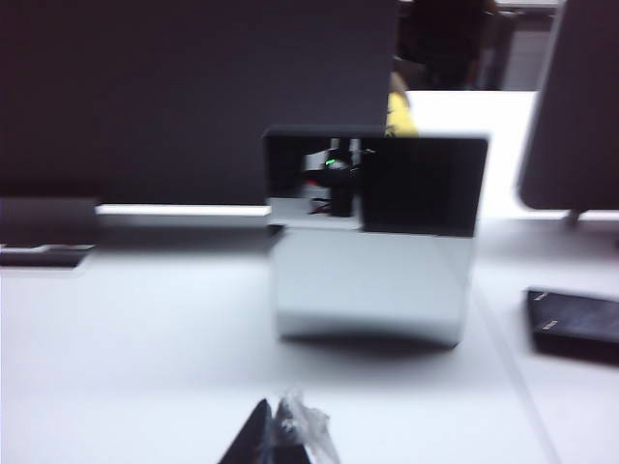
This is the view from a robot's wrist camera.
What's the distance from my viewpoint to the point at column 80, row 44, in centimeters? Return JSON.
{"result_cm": 56.0}
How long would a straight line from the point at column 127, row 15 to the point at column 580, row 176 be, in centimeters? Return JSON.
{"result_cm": 64.3}
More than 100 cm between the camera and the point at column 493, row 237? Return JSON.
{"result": false}
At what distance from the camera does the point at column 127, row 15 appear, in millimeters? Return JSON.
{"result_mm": 537}
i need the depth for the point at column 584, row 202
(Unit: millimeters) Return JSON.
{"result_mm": 654}
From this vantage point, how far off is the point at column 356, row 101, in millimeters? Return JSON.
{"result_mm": 572}
